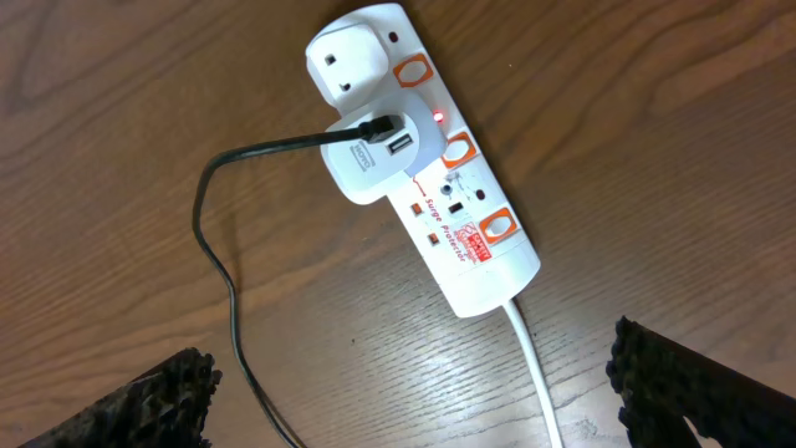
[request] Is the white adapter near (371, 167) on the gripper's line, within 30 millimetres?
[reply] Yes.
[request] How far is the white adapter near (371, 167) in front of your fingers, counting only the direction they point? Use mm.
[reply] 146 millimetres.
